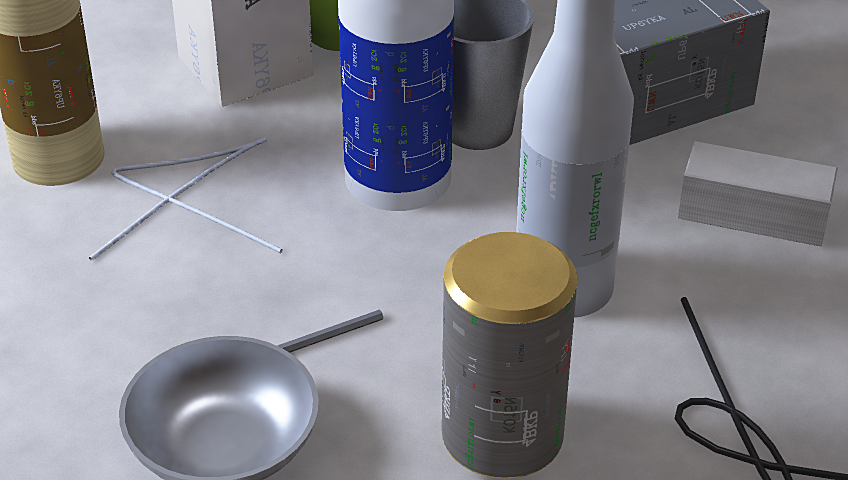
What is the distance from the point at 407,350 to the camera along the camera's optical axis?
917 millimetres

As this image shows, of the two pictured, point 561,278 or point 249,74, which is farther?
point 249,74

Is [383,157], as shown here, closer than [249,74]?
Yes

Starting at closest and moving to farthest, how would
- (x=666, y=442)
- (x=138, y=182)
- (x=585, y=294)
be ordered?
(x=666, y=442)
(x=585, y=294)
(x=138, y=182)

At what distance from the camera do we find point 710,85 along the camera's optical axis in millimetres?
1063

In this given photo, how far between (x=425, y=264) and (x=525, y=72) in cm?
21.5

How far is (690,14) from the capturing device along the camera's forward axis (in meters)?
1.042

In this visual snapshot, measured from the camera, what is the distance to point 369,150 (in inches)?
38.77

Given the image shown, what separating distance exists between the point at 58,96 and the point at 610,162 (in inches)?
13.85

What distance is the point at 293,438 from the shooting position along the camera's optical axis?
0.851m

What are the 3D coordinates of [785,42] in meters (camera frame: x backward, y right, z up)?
(-1.155, 0.262, 0.143)

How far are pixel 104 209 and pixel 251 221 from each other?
95mm

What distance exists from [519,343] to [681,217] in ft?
0.867

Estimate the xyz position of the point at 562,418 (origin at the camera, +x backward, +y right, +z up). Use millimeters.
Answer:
(-838, 73, -94)

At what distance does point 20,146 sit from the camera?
1014 millimetres

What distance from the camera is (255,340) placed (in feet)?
2.886

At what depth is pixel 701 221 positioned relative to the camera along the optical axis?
1.000m

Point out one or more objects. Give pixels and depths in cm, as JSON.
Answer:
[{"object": "can", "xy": [506, 353], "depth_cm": 77.9}, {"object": "cup", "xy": [488, 69], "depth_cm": 100.7}]
